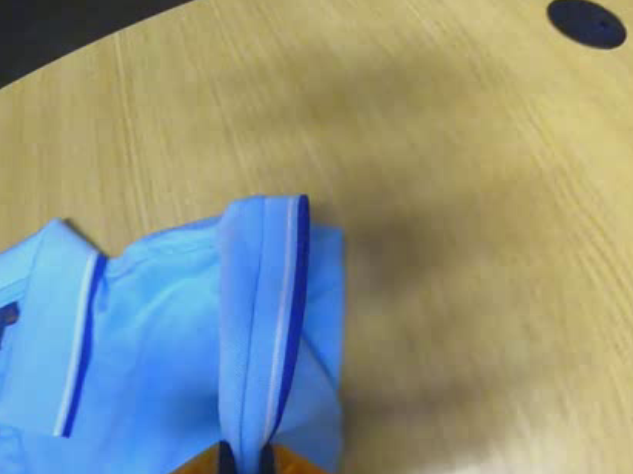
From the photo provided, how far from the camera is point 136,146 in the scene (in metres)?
0.26

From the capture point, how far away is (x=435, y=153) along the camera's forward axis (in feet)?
0.76

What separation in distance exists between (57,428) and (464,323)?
0.20 m

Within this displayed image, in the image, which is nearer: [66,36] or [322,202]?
[322,202]

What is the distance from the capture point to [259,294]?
0.564 feet

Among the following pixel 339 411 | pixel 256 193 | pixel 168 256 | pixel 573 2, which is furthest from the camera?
pixel 573 2

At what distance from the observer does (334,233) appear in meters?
0.22

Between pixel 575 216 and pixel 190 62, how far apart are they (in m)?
0.24

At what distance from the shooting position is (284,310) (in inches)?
6.68

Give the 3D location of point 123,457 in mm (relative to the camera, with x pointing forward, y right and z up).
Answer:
(190, -83, -115)

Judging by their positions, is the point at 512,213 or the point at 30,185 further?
the point at 30,185

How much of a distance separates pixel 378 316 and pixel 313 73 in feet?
0.51

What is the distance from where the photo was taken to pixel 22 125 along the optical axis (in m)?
0.28

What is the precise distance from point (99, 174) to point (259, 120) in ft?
0.32

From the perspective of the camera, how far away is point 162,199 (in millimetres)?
243

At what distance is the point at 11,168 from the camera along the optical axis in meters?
0.27

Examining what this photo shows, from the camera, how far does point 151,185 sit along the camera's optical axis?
0.813ft

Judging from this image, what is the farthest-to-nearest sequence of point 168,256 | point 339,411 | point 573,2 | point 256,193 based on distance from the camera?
point 573,2 → point 256,193 → point 168,256 → point 339,411

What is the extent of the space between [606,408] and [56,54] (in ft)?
1.33

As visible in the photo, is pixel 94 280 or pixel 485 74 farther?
pixel 485 74

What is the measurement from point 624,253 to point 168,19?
0.32m

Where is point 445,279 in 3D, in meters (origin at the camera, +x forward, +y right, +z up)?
(0.208, 0.057, -0.020)

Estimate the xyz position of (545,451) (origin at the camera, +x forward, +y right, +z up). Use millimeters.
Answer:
(173, 100, -100)
